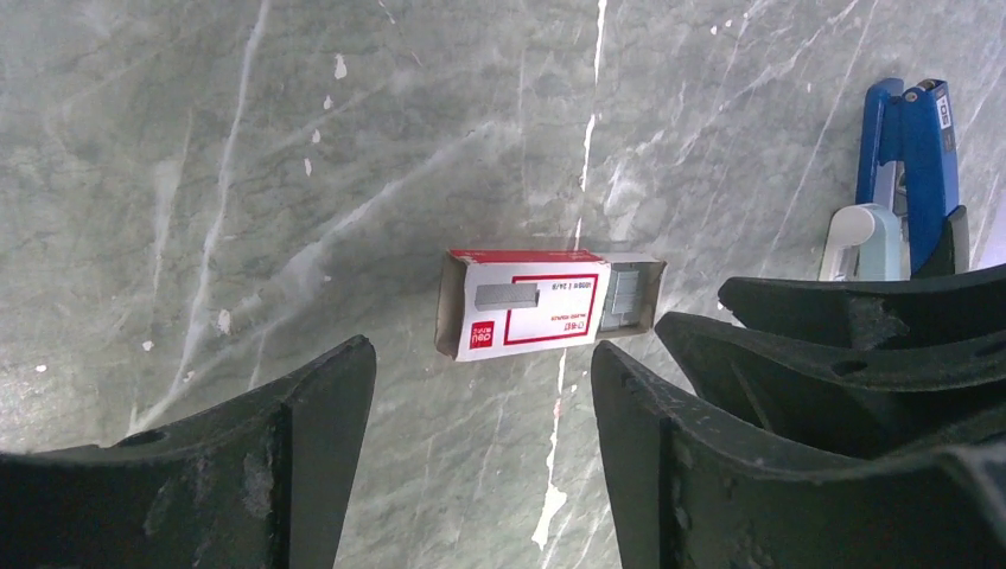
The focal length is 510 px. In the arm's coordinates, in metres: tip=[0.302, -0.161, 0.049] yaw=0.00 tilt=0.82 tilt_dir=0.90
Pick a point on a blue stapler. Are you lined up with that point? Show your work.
Blue stapler: at (910, 142)
Going straight down, the gripper lands at: (415, 306)
Offset right in the image ≈ 0.326 m
Offset up in the image ≈ 0.060 m
Image right, in the arm's axes = (cos(yaw), sin(yaw)) = (cos(0.00), sin(0.00)) = (1.000, 0.000)
Image up, in the arm's axes = (-sin(yaw), cos(yaw)) = (0.000, 1.000)
Move = offset right × image right + offset up × image up = 0.326 × (1.000, 0.000) + 0.060 × (0.000, 1.000) = (0.326, 0.060) m
Goal = tip + move = (0.302, -0.161) + (0.326, 0.060) = (0.628, -0.101) m
Distance to move = √(0.326² + 0.060²) = 0.331 m
Lined up (within 0.02 m)? 0.331 ≥ 0.02, so no
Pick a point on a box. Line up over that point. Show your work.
Box: at (529, 301)
Going straight down, the gripper lands at: (415, 306)
Offset right in the image ≈ 0.039 m
Offset up in the image ≈ -0.001 m
Image right, in the arm's axes = (cos(yaw), sin(yaw)) = (cos(0.00), sin(0.00)) = (1.000, 0.000)
Image up, in the arm's axes = (-sin(yaw), cos(yaw)) = (0.000, 1.000)
Move = offset right × image right + offset up × image up = 0.039 × (1.000, 0.000) + (-0.001) × (0.000, 1.000) = (0.039, -0.001) m
Goal = tip + move = (0.302, -0.161) + (0.039, -0.001) = (0.341, -0.162) m
Distance to move = √(0.039² + (-0.001)²) = 0.039 m
Lined up to begin with (within 0.02 m)? 0.039 ≥ 0.02, so no
